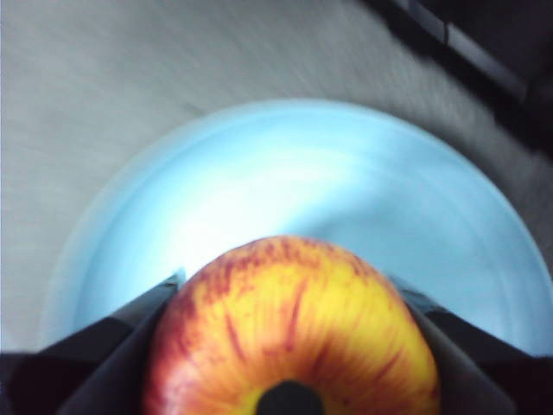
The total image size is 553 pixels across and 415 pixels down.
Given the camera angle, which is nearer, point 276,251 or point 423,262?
point 276,251

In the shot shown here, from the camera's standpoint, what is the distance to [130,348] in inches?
3.35

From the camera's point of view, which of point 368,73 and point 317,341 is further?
point 368,73

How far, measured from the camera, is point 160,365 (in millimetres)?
79

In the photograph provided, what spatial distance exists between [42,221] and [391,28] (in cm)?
19.6

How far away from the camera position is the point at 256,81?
192 mm

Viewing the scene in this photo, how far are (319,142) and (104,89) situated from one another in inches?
4.54

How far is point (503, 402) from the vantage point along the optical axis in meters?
0.071

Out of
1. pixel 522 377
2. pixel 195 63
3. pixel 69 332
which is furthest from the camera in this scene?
pixel 195 63

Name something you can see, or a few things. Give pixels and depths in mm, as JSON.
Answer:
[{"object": "apple", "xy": [294, 338], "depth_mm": 73}, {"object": "blue plate", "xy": [302, 173], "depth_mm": 180}]

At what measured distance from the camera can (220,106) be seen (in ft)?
0.631

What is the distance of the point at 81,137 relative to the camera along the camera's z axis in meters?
0.199

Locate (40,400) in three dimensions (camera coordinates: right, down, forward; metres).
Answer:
(-0.038, 0.030, 0.061)

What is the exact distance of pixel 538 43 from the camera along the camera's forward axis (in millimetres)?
171

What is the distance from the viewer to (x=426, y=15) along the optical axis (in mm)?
164

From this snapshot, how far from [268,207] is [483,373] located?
0.392 ft

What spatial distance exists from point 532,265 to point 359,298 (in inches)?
4.27

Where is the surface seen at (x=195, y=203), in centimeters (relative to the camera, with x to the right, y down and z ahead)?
(-4.1, -0.1, 18.2)
